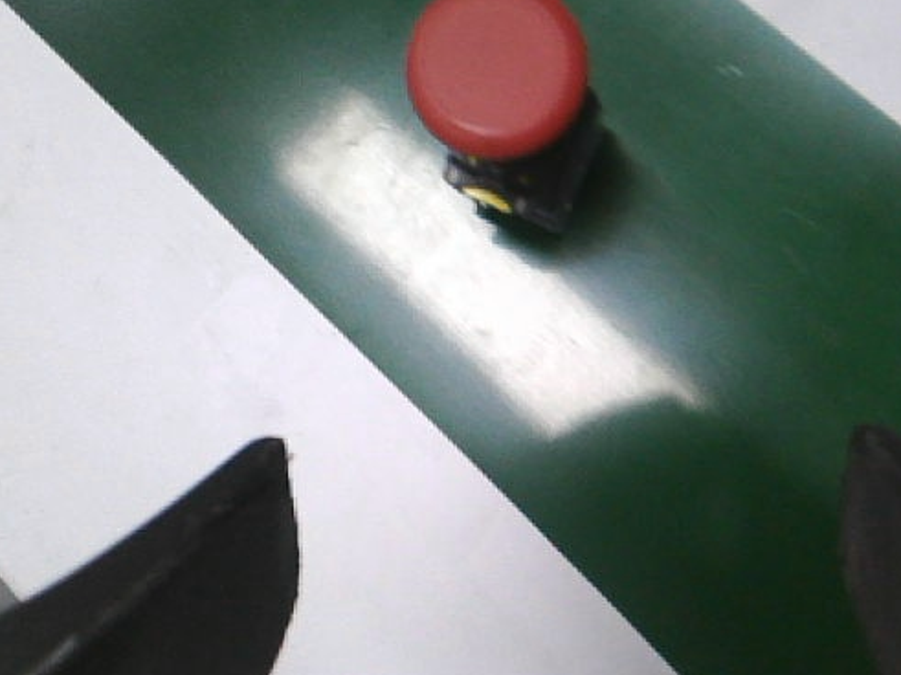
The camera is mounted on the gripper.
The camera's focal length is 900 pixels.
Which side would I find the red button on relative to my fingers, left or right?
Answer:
left
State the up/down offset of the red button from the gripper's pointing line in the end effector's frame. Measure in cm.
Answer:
Approximately 4.5 centimetres up.
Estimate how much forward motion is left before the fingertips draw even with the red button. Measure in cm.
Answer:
The red button is 9.5 centimetres ahead.
